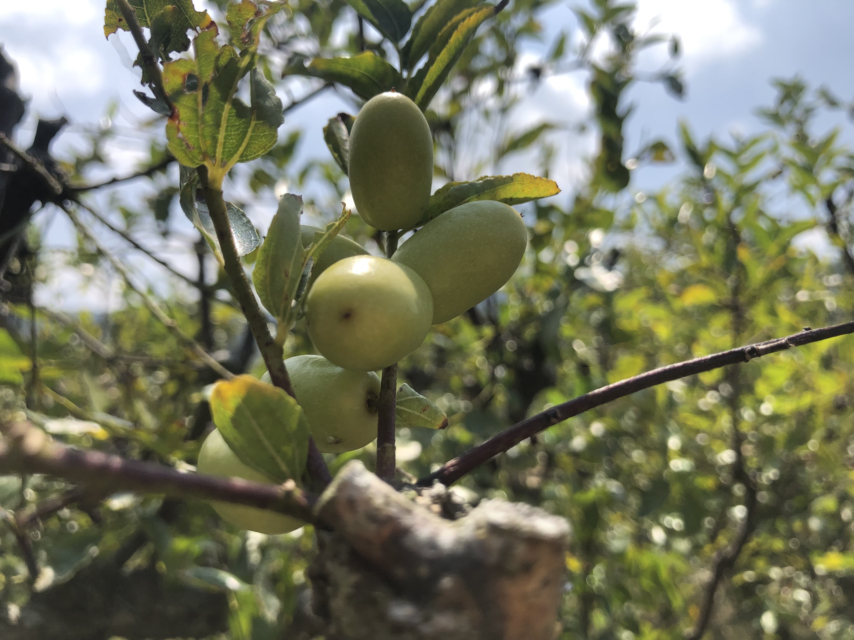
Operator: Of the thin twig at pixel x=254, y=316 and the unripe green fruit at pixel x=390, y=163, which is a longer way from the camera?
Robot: Measured from the camera, the farther of the thin twig at pixel x=254, y=316 and the unripe green fruit at pixel x=390, y=163 is the unripe green fruit.
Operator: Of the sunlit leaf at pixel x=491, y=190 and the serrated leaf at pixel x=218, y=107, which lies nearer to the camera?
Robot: From the camera's viewpoint, the closer of the sunlit leaf at pixel x=491, y=190 and the serrated leaf at pixel x=218, y=107 is the serrated leaf.
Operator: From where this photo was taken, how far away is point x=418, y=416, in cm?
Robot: Point x=418, y=416 appears at a camera distance of 17.3 centimetres.
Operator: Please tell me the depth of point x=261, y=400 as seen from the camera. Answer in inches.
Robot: The estimated depth of point x=261, y=400 from the camera is 5.1 inches.
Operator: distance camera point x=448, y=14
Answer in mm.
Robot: In this image, the depth of point x=448, y=14 is roughly 183 millimetres.
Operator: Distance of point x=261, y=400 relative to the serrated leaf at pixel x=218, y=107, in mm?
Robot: The straight-line distance between the serrated leaf at pixel x=218, y=107 and point x=261, y=400 is 64 millimetres.
